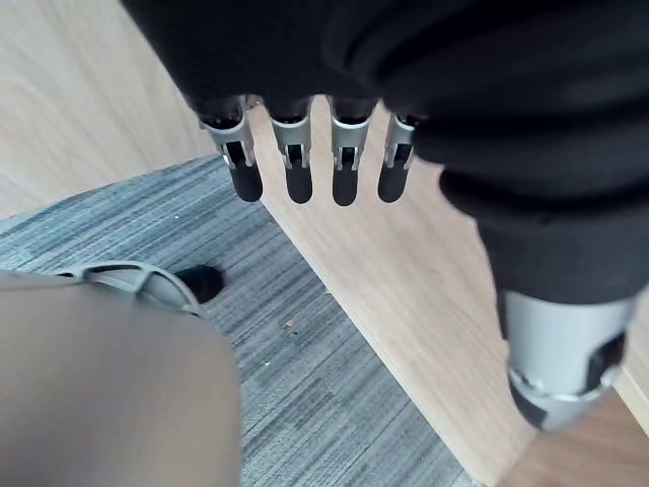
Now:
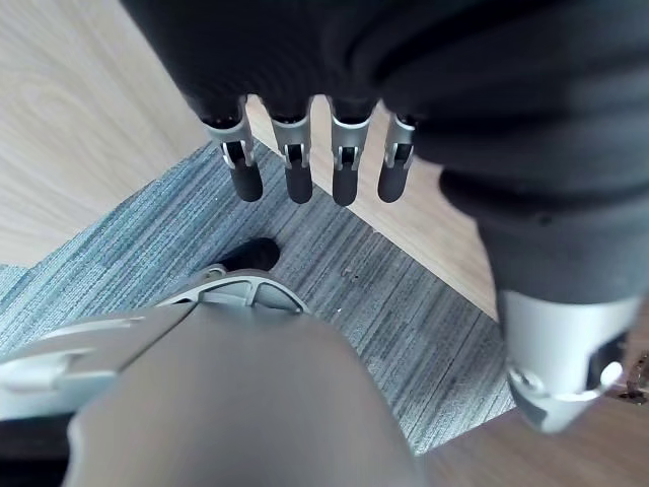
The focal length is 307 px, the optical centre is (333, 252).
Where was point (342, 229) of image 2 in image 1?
[295, 281]
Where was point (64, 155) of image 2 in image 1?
[15, 141]
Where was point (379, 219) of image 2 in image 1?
[333, 282]
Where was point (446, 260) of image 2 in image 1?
[387, 339]
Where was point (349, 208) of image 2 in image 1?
[308, 262]
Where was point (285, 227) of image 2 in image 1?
[238, 264]
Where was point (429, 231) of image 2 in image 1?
[377, 307]
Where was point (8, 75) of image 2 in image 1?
out of view
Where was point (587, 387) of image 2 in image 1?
on the gripper
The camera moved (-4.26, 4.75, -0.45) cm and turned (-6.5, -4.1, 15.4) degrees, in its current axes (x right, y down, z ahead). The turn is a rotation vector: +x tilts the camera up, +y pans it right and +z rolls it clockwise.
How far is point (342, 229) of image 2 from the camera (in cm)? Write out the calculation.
In image 1: (295, 281)
Lens distortion: small
Without the rotation = (295, 281) rotated by (6.5, 4.1, -15.4) degrees = (321, 252)
Disparity in y = 252 - 229 = 23 px
Pixels from centre = 252 - 252 = 0 px
Depth = (focal length * move down - pixels from centre * move ahead) / disparity = (307 * 4.75 - 0 * (-0.45)) / 23 = (1458.25 - 0) / 23 = 1458.25 / 23 = 63.4 cm
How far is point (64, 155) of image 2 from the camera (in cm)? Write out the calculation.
In image 1: (15, 141)
Lens distortion: small
Without the rotation = (15, 141) rotated by (6.5, 4.1, -15.4) degrees = (27, 194)
Disparity in y = 194 - 155 = 39 px
Pixels from centre = 194 - 252 = -58 px
Depth = (focal length * move down - pixels from centre * move ahead) / disparity = (307 * 4.75 - (-58) * (-0.45)) / 39 = (1458.25 - 26.1) / 39 = 1432.15 / 39 = 36.7 cm
